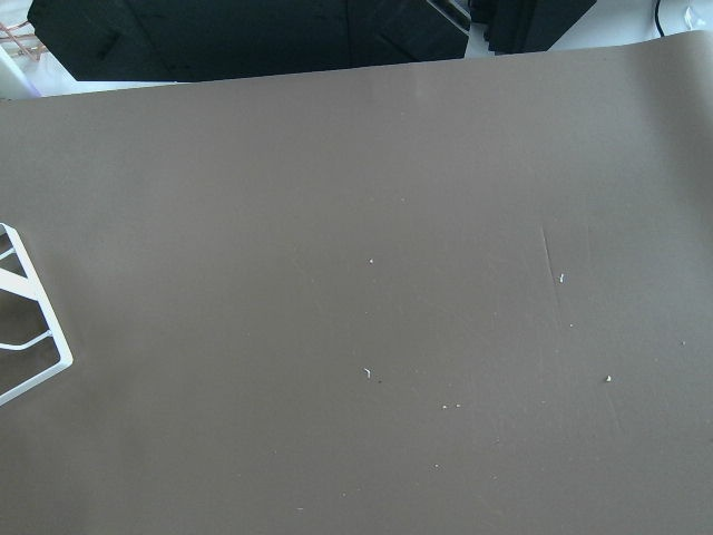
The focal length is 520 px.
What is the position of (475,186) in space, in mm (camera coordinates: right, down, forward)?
(97, -69, 425)

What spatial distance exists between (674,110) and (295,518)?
1.459 feet

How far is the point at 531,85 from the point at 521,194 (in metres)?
0.103

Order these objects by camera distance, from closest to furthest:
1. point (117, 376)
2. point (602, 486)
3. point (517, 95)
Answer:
point (602, 486), point (117, 376), point (517, 95)

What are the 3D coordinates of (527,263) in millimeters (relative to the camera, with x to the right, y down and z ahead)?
(133, -5, 406)

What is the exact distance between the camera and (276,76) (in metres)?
0.459

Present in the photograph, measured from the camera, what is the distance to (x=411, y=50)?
476 millimetres

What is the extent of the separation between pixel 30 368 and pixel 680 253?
51.1 centimetres

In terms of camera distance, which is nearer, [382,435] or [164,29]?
[382,435]

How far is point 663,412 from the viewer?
37.3cm

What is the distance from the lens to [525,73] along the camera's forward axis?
0.451 meters

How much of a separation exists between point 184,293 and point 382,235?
0.538 feet

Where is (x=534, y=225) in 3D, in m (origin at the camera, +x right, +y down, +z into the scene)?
(0.142, -0.036, 0.414)

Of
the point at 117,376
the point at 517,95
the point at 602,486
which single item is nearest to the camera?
the point at 602,486

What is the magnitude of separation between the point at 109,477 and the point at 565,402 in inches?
13.21

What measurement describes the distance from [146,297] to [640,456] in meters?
0.386

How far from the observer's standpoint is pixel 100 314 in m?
0.408

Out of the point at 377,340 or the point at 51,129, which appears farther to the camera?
the point at 51,129

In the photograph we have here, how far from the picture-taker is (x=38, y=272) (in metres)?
0.419

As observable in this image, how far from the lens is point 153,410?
1.270 feet

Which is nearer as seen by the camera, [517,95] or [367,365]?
[367,365]

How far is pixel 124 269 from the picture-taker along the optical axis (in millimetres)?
418

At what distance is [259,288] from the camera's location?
0.409 meters
